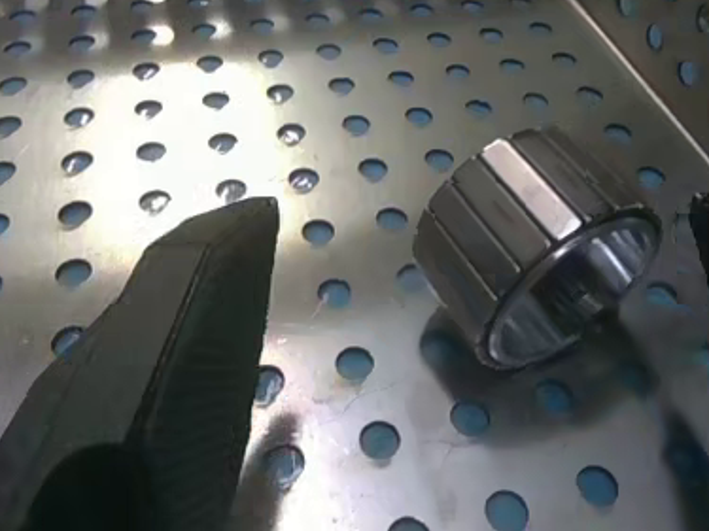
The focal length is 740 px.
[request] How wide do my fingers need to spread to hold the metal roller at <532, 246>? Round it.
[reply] Around 3 centimeters across.
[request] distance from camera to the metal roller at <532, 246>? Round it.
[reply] About 11 centimeters from the camera.
